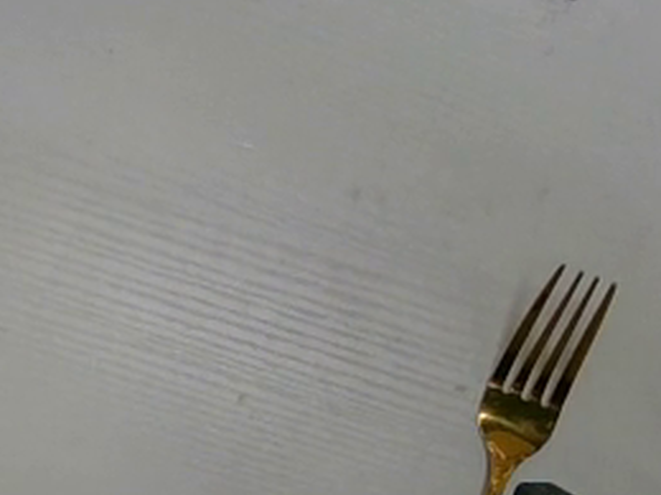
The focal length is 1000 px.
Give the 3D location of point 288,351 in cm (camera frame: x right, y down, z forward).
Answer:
(-1.4, 3.6, 33.6)

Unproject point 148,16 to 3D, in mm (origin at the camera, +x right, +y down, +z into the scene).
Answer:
(-64, -79, 355)

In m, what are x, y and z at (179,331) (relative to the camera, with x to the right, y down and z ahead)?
(-0.051, 0.029, 0.334)

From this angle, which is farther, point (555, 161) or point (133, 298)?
point (555, 161)

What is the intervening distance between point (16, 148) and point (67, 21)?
0.048 m

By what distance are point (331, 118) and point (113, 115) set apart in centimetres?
7.5

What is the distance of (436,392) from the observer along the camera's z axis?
339 millimetres

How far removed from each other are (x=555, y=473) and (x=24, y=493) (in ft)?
0.590

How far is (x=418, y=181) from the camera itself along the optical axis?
35.3 cm

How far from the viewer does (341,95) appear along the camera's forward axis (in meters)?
0.356

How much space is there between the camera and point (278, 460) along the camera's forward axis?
12.93 inches

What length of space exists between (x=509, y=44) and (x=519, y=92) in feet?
0.058

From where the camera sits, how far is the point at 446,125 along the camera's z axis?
0.358 m

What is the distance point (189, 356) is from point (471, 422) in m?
0.098

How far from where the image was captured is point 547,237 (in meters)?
0.354

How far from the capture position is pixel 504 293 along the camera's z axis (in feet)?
1.142

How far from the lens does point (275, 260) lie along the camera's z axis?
342mm

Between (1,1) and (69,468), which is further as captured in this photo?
(1,1)

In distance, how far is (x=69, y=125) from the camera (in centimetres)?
34.4

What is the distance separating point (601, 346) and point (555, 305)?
0.021 meters

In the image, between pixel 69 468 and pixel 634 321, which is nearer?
pixel 69 468
